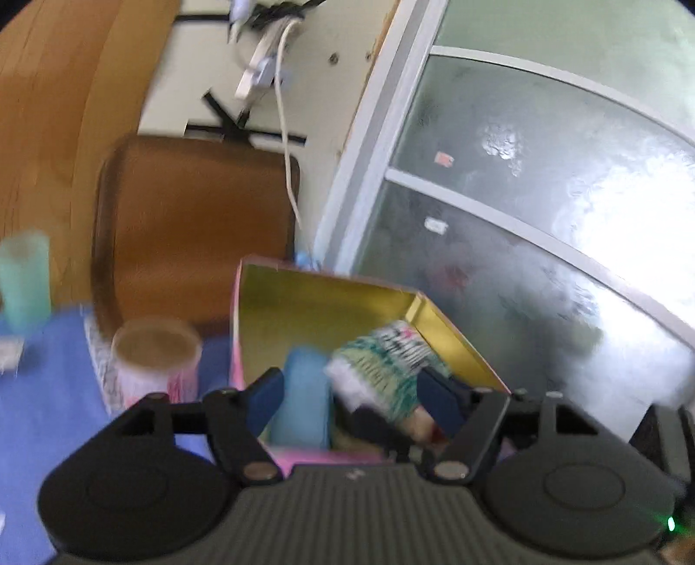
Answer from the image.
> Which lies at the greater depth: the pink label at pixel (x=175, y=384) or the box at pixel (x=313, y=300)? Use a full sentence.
Between the pink label at pixel (x=175, y=384) and the box at pixel (x=313, y=300), the one lying at greater depth is the box.
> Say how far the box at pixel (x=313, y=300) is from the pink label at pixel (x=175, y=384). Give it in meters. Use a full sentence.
The direct distance between the box at pixel (x=313, y=300) and the pink label at pixel (x=175, y=384) works out to 0.276 meters.
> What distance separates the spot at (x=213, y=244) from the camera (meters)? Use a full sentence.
The distance from the camera to the spot at (x=213, y=244) is 0.464 meters.
